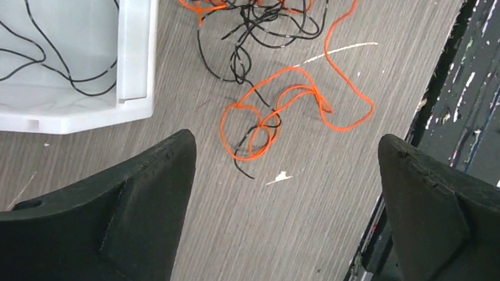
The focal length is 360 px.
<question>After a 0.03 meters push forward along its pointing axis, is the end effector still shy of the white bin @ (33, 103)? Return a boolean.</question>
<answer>true</answer>
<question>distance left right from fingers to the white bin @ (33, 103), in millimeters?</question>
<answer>156 millimeters left</answer>
